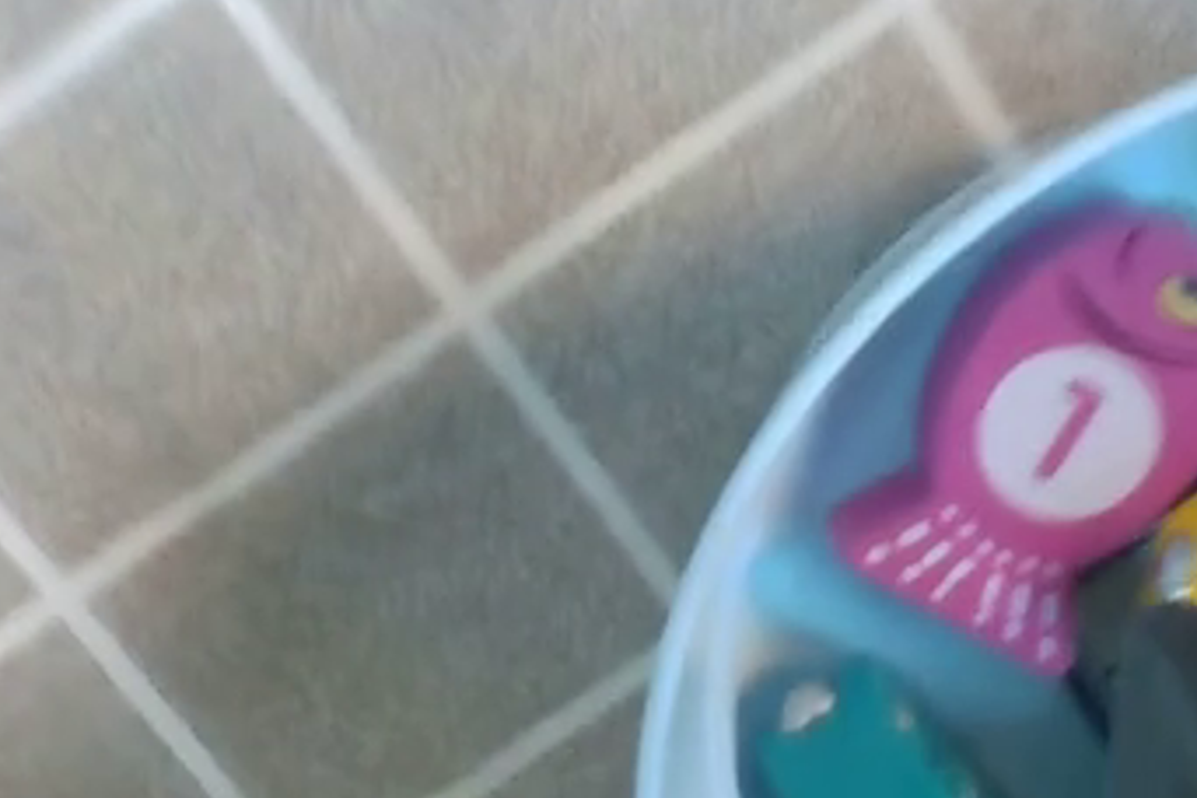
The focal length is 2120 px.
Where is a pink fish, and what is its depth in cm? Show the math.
Location: (1090, 376)
Edge pixels: (941, 619), (1189, 220)
Span in the image = sqrt((1189 - 941)^2 + (619 - 220)^2) = 470 px
Real span: about 4.0 cm
Distance = focal length * real span / span in the image = 2120 * 4.0 / 470 = 18.0 cm
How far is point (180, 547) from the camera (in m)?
0.200
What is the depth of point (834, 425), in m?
0.192
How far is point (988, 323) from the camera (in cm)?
17.9
